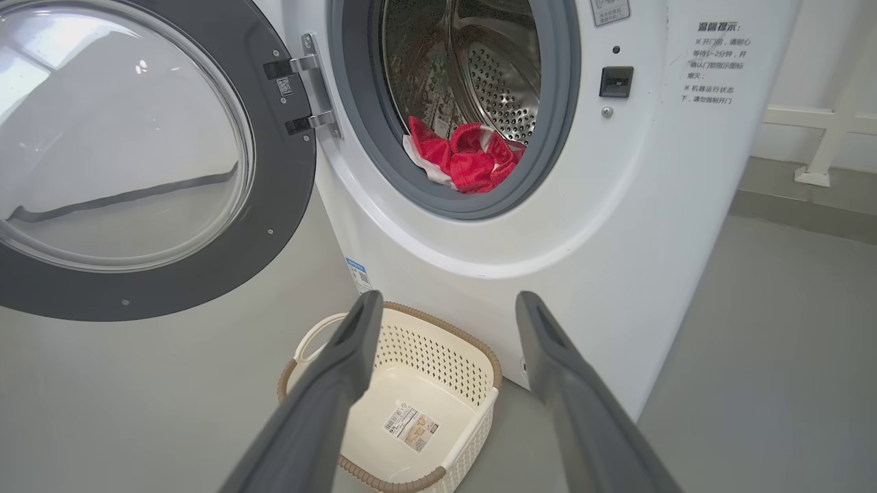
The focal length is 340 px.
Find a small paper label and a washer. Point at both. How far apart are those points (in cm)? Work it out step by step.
Small paper label: at (409, 425), depth: about 50.4 cm
Washer: at (156, 242), depth: about 43.0 cm
Offset across the image: about 42.7 cm
Depth offset = 50.4 - 43.0 = 7.4 cm
Distance = sqrt(offset across the image^2 + depth offset^2) = sqrt(42.7^2 + 7.4^2) = 43.3 cm
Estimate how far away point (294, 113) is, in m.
0.460
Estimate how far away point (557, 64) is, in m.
0.264
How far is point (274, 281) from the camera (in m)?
0.862
